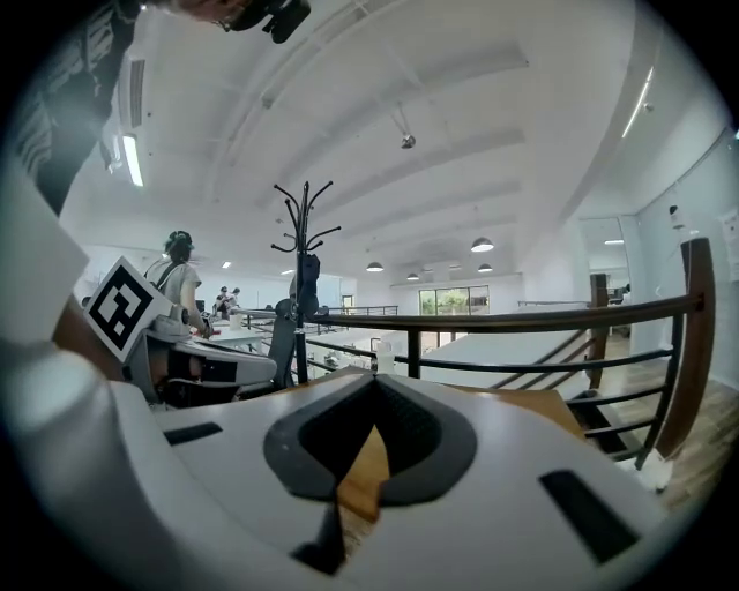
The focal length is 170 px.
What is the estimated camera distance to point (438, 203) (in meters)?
3.985

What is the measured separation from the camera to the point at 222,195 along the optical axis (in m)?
2.980

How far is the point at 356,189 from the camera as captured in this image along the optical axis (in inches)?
143.39

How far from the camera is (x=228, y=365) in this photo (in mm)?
118

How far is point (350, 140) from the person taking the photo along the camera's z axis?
2.342 m

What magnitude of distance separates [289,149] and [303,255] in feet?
9.964

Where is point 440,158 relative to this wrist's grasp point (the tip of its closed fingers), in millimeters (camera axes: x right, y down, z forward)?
(1248, -2526, 2579)

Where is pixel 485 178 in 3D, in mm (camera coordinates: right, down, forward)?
(2365, -2386, 2945)

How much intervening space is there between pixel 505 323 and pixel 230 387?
32.81 inches

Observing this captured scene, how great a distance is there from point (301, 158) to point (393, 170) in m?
1.769

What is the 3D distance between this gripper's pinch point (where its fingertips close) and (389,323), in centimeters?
82.8

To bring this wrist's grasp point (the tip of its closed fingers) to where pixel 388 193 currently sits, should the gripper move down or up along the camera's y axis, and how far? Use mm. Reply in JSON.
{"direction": "up", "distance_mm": 2332}

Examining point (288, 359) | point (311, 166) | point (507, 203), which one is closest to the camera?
point (288, 359)

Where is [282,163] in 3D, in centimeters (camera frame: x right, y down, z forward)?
(-174.6, -241.3, 263.6)

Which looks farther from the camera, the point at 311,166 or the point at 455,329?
the point at 311,166

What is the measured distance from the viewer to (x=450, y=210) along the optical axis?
4.170 meters

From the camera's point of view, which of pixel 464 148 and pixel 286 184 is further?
pixel 286 184

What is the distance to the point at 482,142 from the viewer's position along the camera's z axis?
216.3 cm

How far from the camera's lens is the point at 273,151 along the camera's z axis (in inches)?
91.76

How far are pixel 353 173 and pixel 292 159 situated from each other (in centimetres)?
122.8

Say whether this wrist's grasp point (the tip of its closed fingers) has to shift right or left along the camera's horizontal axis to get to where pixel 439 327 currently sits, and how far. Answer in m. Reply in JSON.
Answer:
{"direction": "right", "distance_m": 0.311}

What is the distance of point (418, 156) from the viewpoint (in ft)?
8.812

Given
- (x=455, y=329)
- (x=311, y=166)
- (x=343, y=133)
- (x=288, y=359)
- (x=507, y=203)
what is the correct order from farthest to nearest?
(x=507, y=203)
(x=311, y=166)
(x=343, y=133)
(x=288, y=359)
(x=455, y=329)

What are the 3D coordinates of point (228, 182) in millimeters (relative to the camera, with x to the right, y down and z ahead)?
(-3097, -2277, 2673)

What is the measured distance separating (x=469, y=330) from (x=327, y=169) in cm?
368.3

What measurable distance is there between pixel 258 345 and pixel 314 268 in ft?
5.459
